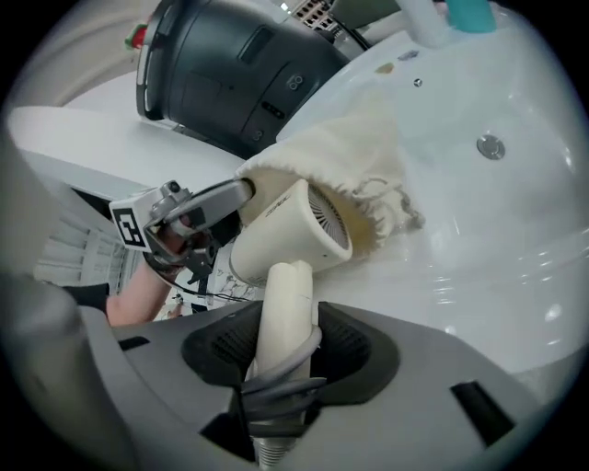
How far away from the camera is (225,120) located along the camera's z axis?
394 millimetres

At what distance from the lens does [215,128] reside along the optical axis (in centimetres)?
41.9

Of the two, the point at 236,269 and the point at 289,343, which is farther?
the point at 236,269

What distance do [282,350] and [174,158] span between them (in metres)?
0.578

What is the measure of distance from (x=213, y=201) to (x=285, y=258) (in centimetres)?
9.8

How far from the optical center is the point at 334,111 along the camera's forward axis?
21.6cm

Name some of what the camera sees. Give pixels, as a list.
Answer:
- grey cord [272,379]

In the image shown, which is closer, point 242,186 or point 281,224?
point 281,224

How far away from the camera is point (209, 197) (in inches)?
4.97

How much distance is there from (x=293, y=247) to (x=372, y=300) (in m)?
0.120

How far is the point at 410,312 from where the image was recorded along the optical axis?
10.4 cm

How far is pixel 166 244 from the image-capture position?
13.2 cm

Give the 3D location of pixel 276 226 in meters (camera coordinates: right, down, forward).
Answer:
(-0.011, -0.004, 0.087)

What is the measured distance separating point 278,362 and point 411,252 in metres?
0.150

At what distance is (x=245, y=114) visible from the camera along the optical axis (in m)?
0.383

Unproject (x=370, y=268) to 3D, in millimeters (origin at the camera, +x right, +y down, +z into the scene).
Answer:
(87, 39, 144)

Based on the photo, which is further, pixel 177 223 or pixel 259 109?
pixel 259 109

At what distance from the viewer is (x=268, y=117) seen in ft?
1.304
